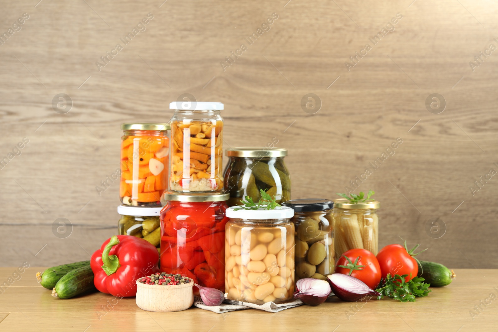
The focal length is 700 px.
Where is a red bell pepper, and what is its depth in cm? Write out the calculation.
Position in the image: (123, 264)
Opposite edges: (94, 283), (153, 245)
Apparent size = sqrt((153 - 94)**2 + (283 - 245)**2) = 70 px
Actual size ~ 9.1 cm
Depth = focal length * actual size / apparent size = 700 * 9.1 / 70 = 91.0 cm
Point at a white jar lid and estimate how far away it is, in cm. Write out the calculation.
Position in the image: (260, 213)
Opposite edges: (225, 213), (293, 213)
Apparent size = 293 - 225 = 68 px
Actual size ~ 8.4 cm
Depth = focal length * actual size / apparent size = 700 * 8.4 / 68 = 86.5 cm
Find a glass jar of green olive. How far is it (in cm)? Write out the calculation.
Position in the image: (313, 237)
Opposite edges: (311, 198), (317, 278)
Apparent size = sqrt((317 - 311)**2 + (278 - 198)**2) = 80 px
Actual size ~ 10.3 cm
Depth = focal length * actual size / apparent size = 700 * 10.3 / 80 = 90.1 cm
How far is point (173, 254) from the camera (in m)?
0.914
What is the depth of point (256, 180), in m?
0.942
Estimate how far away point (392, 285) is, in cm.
93.4
